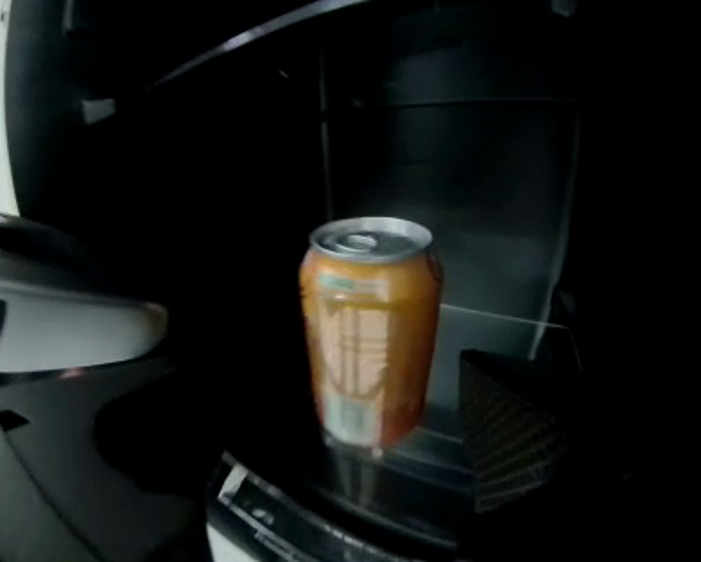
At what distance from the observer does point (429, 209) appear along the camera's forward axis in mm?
268

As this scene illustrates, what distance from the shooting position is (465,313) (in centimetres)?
29.7

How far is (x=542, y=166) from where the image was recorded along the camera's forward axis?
0.199 meters

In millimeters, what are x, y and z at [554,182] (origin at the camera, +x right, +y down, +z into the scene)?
(187, -81, 200)

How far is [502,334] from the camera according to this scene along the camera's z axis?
0.287m

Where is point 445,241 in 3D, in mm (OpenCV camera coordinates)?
(101, -39, 275)

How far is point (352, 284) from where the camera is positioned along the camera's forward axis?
0.104 meters

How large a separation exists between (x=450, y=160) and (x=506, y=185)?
2.31 inches

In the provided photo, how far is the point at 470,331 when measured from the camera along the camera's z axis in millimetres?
301

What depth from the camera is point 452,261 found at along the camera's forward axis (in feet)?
0.921

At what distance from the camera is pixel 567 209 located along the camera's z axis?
0.671ft
